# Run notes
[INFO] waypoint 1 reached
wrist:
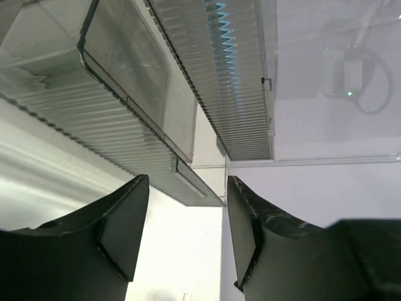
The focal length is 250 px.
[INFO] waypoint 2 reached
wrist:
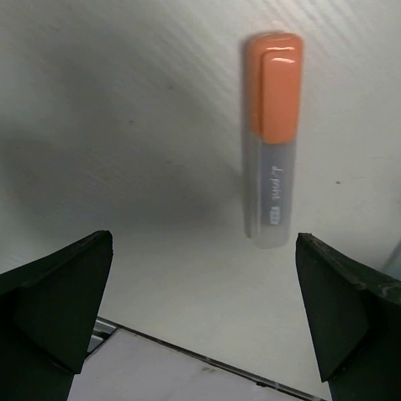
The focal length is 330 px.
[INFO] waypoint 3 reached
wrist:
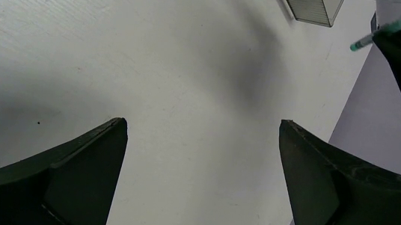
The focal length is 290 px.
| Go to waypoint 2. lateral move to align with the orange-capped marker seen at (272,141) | Right: 3.3 cm |
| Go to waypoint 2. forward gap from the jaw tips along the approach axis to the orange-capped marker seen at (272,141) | 3.9 cm |
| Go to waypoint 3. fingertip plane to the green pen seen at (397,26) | 13.2 cm |
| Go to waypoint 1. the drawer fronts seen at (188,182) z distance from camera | 18.4 cm |
